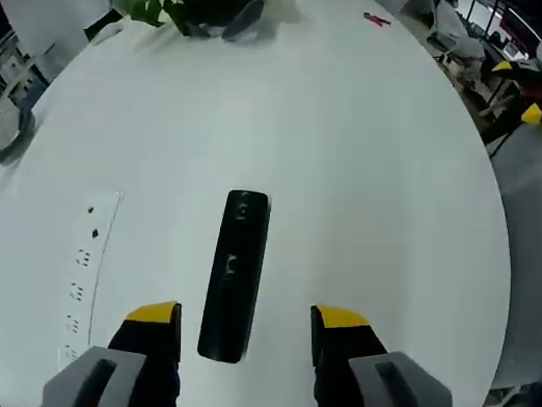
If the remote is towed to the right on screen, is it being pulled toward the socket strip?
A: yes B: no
B: no
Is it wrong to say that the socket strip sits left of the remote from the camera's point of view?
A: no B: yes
A: no
